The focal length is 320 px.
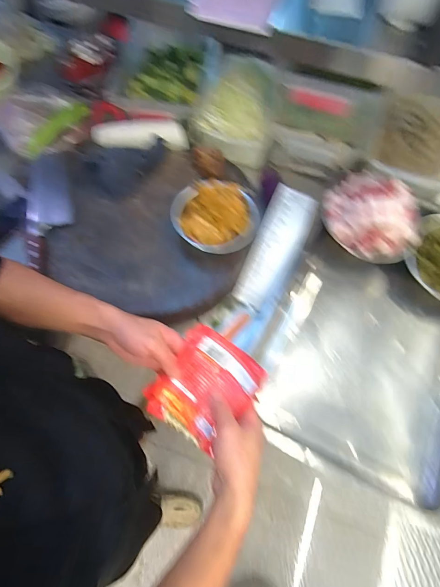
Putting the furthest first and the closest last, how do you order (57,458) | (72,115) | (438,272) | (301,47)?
(72,115), (438,272), (301,47), (57,458)

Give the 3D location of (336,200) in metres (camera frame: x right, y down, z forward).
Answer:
(0.248, -0.192, 0.691)

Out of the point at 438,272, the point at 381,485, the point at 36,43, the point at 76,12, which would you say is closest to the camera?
the point at 381,485

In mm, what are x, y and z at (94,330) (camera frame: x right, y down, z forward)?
(-171, 54, 427)

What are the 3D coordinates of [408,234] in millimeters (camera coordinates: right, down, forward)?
(378, -114, 647)

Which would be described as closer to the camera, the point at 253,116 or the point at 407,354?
the point at 407,354

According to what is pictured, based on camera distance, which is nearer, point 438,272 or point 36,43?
point 438,272

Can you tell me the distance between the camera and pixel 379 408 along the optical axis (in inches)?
23.23

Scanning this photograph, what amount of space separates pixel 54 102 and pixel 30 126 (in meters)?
0.08

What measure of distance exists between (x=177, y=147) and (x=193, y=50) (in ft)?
1.12

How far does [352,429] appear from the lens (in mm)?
570

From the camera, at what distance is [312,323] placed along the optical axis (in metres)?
0.65

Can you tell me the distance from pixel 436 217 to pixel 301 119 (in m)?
0.36

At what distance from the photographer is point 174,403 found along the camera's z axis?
431 mm

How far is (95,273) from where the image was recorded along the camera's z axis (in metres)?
0.62

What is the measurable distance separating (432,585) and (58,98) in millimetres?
2020

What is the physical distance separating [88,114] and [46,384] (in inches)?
26.83

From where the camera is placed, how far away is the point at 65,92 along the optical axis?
81.8 centimetres

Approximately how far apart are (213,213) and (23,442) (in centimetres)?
44.7

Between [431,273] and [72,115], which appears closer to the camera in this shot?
[431,273]

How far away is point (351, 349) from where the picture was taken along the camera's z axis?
635 millimetres

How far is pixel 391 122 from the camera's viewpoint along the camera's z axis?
771mm

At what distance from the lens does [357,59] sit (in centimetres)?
56.3
